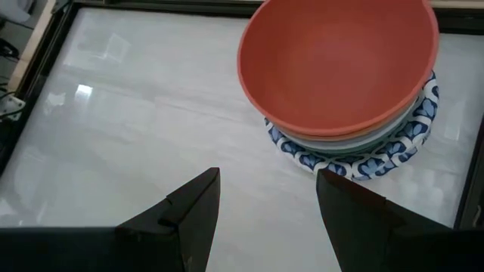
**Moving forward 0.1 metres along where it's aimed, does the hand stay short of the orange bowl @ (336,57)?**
yes

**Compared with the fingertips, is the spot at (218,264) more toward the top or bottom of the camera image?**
bottom

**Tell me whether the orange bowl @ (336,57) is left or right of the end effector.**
right

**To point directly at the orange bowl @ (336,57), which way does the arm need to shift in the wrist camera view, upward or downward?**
up

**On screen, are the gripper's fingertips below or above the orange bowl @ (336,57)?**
below

